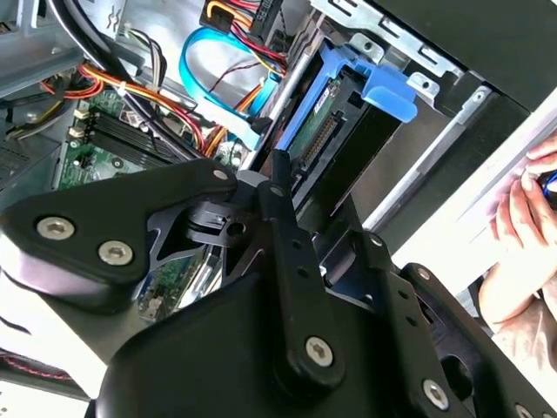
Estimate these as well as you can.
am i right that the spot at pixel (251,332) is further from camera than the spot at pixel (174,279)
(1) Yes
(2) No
2
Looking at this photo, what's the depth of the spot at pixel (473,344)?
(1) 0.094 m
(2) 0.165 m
1
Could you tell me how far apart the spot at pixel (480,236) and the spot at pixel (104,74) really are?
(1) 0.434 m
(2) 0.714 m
1
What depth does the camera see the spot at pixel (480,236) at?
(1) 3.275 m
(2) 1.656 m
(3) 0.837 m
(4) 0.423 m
4
